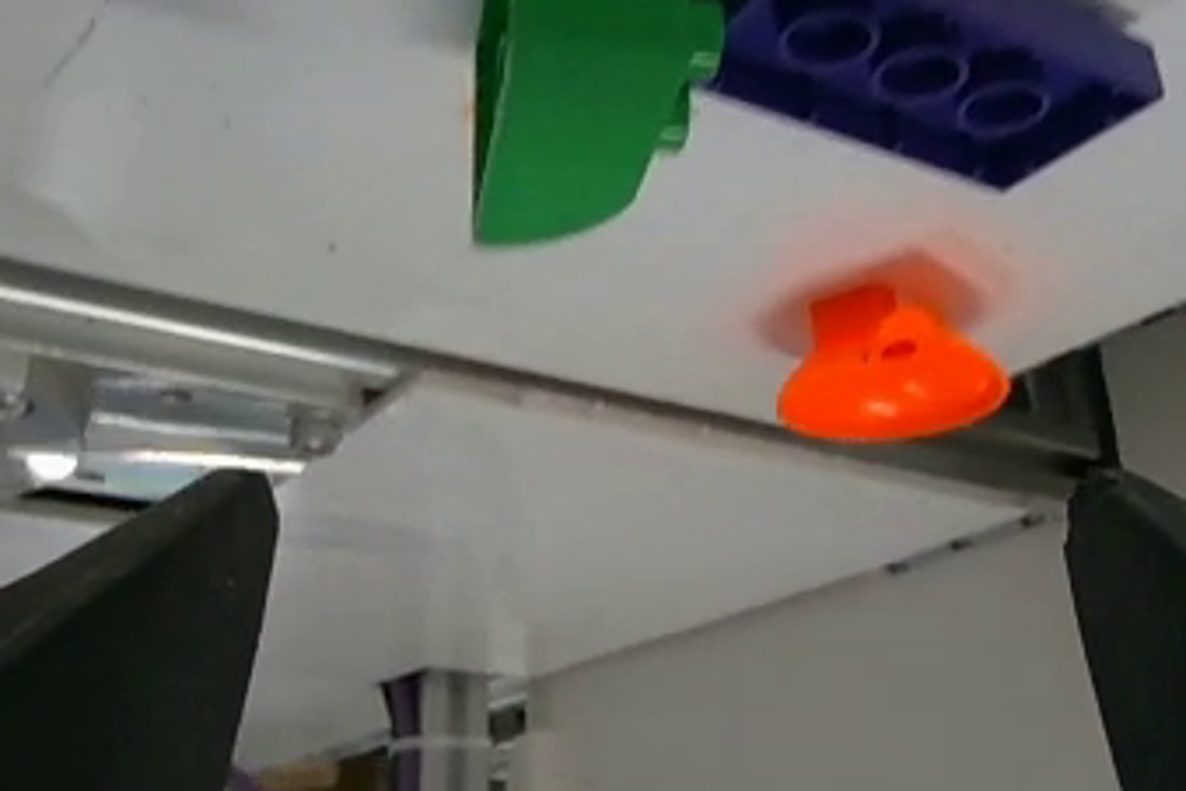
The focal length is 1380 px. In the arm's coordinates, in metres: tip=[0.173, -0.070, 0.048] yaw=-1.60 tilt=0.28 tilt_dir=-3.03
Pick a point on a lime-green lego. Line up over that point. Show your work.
Lime-green lego: pixel (599, 33)
Where the gripper would land: (651, 170)
Gap right in the picture ≈ -0.005 m
Gap up in the picture ≈ 0.025 m
Picture right, in the arm's axes = (cos(yaw), sin(yaw)) = (cos(-1.60), sin(-1.60)) = (-0.029, -1.000)
Picture up, in the arm's axes = (-sin(yaw), cos(yaw)) = (1.000, -0.029)
Move = gap right × picture right + gap up × picture up = -0.005 × (-0.029, -1.000) + 0.025 × (1.000, -0.029) = (0.025, 0.004) m
Target = tip + move = (0.173, -0.070) + (0.025, 0.004) = (0.198, -0.066) m
Distance to move = √(0.025² + 0.004²) = 0.025 m
Already lined up (within 0.02 m)? 0.025 ≥ 0.02, so no
